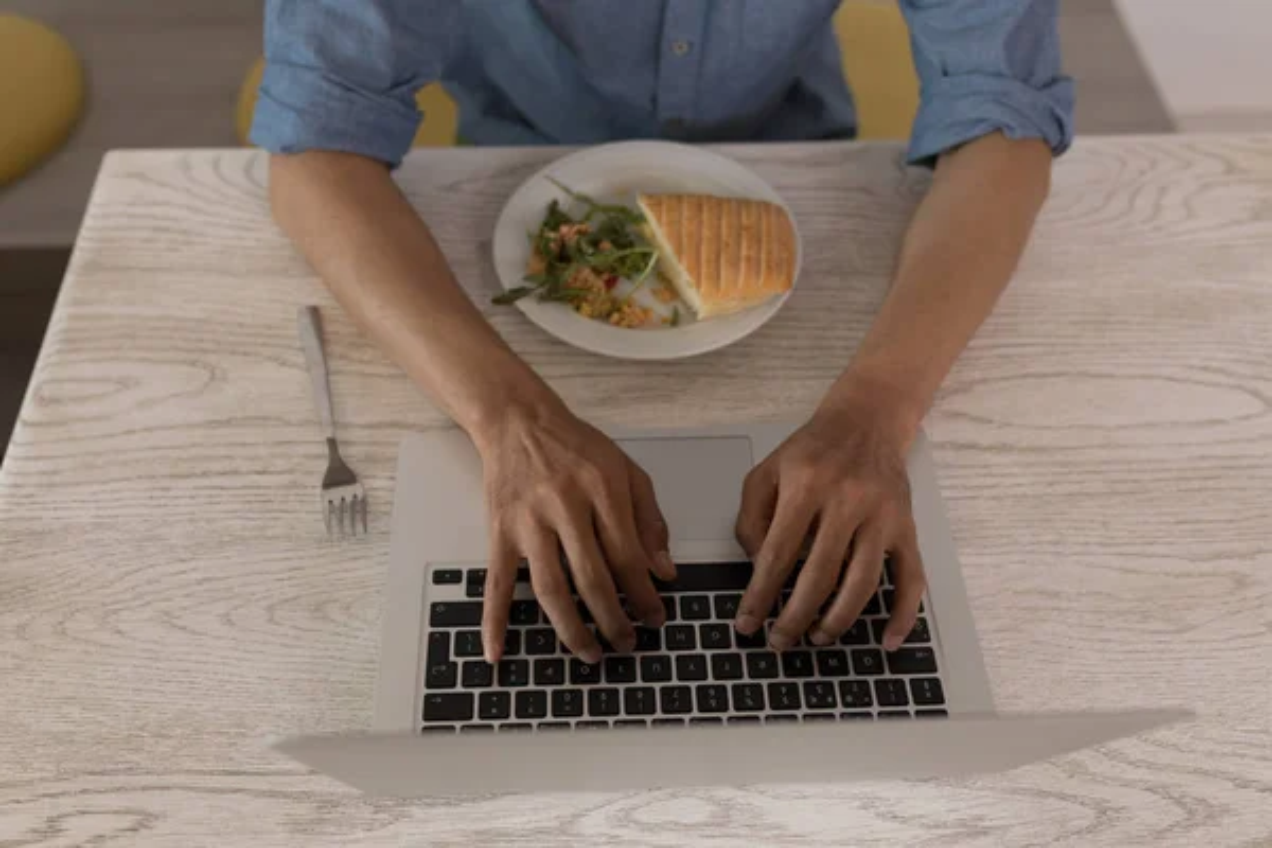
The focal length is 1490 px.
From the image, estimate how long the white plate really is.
207 mm
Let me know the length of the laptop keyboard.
276 mm
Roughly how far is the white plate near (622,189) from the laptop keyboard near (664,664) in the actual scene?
358 mm
